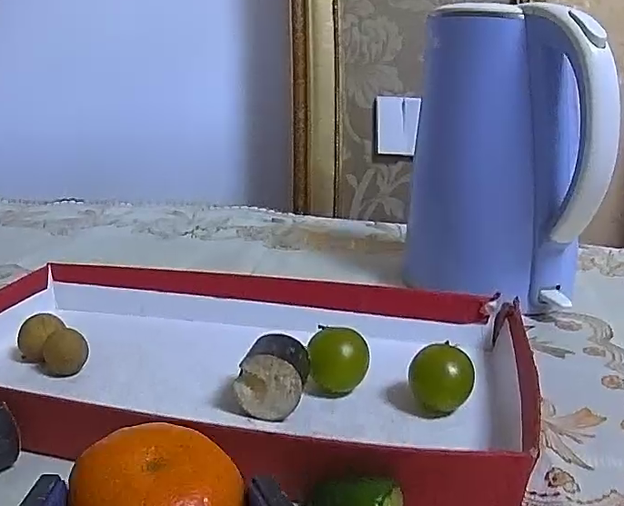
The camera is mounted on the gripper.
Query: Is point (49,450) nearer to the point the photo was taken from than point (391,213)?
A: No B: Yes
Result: B
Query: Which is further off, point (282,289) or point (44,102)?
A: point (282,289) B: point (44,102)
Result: B
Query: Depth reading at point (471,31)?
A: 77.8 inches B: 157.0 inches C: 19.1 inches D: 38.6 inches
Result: C
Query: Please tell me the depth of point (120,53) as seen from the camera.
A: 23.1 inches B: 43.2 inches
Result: B
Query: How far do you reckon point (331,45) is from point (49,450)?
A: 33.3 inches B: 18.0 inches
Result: A
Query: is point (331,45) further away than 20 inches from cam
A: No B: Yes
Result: B
